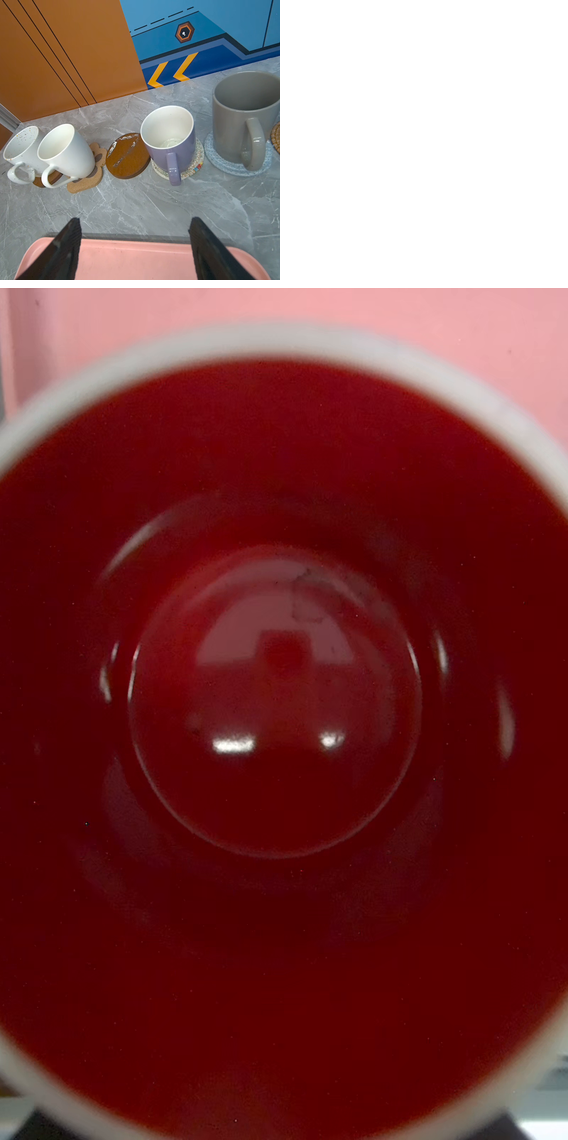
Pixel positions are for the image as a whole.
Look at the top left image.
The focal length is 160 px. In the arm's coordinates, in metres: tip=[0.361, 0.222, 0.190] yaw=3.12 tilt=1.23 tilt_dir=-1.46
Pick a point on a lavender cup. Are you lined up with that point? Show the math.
Lavender cup: at (169, 140)
Going straight down, the gripper lands at: (180, 260)
Gap right in the image ≈ 0.014 m (measured parallel to the ground, though from here the point appears left of the landing spot)
Gap up in the image ≈ 0.187 m
Image right, in the arm's axes = (cos(yaw), sin(yaw)) = (cos(3.12), sin(3.12)) = (-1.000, 0.022)
Image up, in the arm's axes = (-sin(yaw), cos(yaw)) = (-0.022, -1.000)
Move = gap right × image right + gap up × image up = 0.014 × (-1.000, 0.022) + 0.187 × (-0.022, -1.000) = (-0.018, -0.187) m
New position = tip + move = (0.361, 0.222) + (-0.018, -0.187) = (0.343, 0.035) m
Distance to move = √((-0.018)² + (-0.187)²) = 0.188 m
Lined up (within 0.02 m)? 0.188 ≥ 0.02, so no
